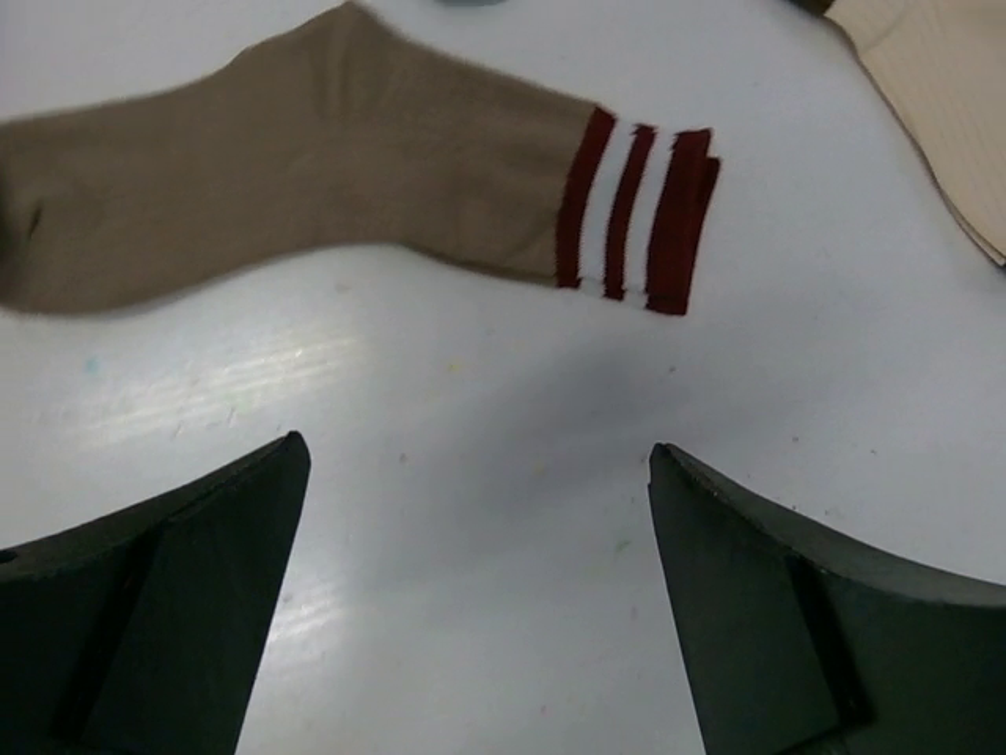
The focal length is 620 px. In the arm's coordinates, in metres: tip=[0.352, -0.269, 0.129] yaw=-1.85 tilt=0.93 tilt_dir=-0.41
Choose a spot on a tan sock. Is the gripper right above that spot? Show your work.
Tan sock: at (340, 132)
Going straight down, the gripper lands at: (443, 431)
Error right in the picture ≈ -0.044 m
Error up in the picture ≈ 0.121 m
Picture right, in the arm's axes = (cos(yaw), sin(yaw)) = (cos(-1.85), sin(-1.85)) = (-0.276, -0.961)
Picture up, in the arm's axes = (-sin(yaw), cos(yaw)) = (0.961, -0.276)
Move = error right × picture right + error up × picture up = -0.044 × (-0.276, -0.961) + 0.121 × (0.961, -0.276) = (0.128, 0.009) m
New position = tip + move = (0.352, -0.269) + (0.128, 0.009) = (0.480, -0.260) m
Length of the move = √(0.128² + 0.009²) = 0.128 m
Lined up (within 0.02 m)? 0.128 ≥ 0.02, so no
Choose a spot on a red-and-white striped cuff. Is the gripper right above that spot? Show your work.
Red-and-white striped cuff: at (640, 181)
Going straight down, the gripper lands at: (443, 431)
Error right in the picture ≈ 0.082 m
Error up in the picture ≈ 0.108 m
Picture right, in the arm's axes = (cos(yaw), sin(yaw)) = (cos(-1.85), sin(-1.85)) = (-0.276, -0.961)
Picture up, in the arm's axes = (-sin(yaw), cos(yaw)) = (0.961, -0.276)
Move = error right × picture right + error up × picture up = 0.082 × (-0.276, -0.961) + 0.108 × (0.961, -0.276) = (0.081, -0.109) m
New position = tip + move = (0.352, -0.269) + (0.081, -0.109) = (0.433, -0.378) m
Length of the move = √(0.081² + (-0.109)²) = 0.136 m
Lined up (within 0.02 m)? 0.136 ≥ 0.02, so no
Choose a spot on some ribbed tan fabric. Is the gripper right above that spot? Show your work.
Ribbed tan fabric: at (934, 54)
Going straight down, the gripper lands at: (443, 431)
Error right in the picture ≈ 0.221 m
Error up in the picture ≈ 0.174 m
Picture right, in the arm's axes = (cos(yaw), sin(yaw)) = (cos(-1.85), sin(-1.85)) = (-0.276, -0.961)
Picture up, in the arm's axes = (-sin(yaw), cos(yaw)) = (0.961, -0.276)
Move = error right × picture right + error up × picture up = 0.221 × (-0.276, -0.961) + 0.174 × (0.961, -0.276) = (0.106, -0.260) m
New position = tip + move = (0.352, -0.269) + (0.106, -0.260) = (0.458, -0.529) m
Length of the move = √(0.106² + (-0.260)²) = 0.281 m
Lined up (within 0.02 m)? 0.281 ≥ 0.02, so no
